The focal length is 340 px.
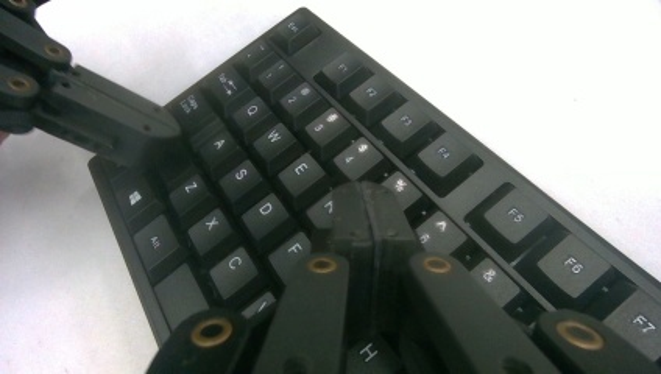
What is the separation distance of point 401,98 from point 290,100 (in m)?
0.04

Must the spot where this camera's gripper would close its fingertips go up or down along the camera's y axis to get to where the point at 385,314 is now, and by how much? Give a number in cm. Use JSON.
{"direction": "down", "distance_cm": 2.1}

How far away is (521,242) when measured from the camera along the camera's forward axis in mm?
95

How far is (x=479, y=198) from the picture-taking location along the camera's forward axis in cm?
10.7

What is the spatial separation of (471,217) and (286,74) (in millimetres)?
94

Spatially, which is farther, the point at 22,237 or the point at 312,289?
the point at 22,237

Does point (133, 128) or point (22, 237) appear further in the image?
point (22, 237)

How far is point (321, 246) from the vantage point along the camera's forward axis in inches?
3.24

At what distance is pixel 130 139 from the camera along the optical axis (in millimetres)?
127

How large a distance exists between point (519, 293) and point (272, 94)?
113mm

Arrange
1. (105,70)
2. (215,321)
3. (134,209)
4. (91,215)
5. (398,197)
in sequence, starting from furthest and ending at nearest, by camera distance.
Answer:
(105,70) > (91,215) > (134,209) > (398,197) > (215,321)

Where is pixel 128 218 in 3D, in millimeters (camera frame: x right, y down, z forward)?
(-79, 12, 132)

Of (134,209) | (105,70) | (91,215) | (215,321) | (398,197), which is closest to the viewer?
(215,321)

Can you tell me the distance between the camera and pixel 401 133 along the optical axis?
0.12m

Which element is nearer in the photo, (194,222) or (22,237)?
(194,222)

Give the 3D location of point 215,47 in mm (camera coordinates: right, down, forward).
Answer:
(-65, -80, 192)

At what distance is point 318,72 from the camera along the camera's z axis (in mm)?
142

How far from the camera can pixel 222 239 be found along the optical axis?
0.12m

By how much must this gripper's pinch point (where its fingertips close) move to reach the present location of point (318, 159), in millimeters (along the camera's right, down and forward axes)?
(-13, -19, 13)

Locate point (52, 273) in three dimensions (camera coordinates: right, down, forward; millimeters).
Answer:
(-122, 38, 148)

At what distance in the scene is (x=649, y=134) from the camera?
12.5cm

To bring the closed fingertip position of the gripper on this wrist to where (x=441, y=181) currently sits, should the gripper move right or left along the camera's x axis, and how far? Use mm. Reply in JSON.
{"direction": "right", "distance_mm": 27}

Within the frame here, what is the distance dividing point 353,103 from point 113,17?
197mm

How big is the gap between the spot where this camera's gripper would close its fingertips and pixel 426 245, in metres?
0.03

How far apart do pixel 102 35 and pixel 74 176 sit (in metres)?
0.11

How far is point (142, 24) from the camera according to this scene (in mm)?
215

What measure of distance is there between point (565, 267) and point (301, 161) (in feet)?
0.28
